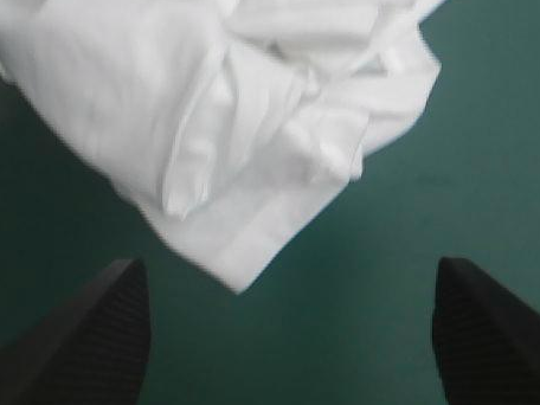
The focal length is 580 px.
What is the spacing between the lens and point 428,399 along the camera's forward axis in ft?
1.09

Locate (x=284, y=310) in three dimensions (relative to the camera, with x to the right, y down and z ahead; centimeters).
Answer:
(0.8, 6.0, 33.4)

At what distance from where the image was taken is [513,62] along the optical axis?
331 mm

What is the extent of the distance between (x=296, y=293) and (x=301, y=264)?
1.6 centimetres

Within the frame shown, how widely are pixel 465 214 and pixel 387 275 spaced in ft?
0.18

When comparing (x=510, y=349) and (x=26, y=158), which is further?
(x=26, y=158)

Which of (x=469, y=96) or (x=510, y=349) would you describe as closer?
(x=510, y=349)

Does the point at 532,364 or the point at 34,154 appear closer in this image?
the point at 532,364

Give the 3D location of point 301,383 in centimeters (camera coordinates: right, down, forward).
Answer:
(1.7, 9.8, 33.4)

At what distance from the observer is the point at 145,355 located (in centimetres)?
12.3

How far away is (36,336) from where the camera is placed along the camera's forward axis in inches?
3.59

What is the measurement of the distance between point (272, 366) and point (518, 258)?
14.8 centimetres

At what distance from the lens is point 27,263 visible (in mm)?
341

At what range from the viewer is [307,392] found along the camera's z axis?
333mm

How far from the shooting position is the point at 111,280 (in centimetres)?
10.9

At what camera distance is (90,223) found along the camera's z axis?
1.115ft

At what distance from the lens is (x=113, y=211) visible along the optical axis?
33.9cm

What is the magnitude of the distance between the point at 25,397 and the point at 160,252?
265mm

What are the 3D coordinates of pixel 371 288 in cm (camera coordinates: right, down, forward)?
(5.7, 4.8, 33.3)

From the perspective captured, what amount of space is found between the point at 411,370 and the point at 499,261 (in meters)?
0.08

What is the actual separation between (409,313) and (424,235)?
44mm
